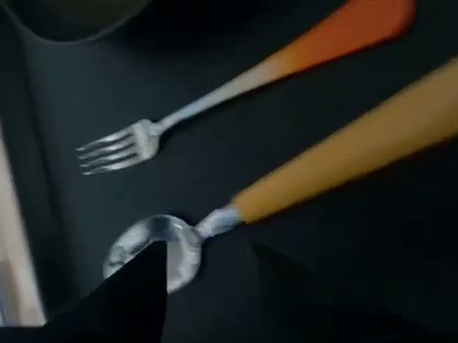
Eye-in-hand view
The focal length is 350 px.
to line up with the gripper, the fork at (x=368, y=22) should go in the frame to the left.
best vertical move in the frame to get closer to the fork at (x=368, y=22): up
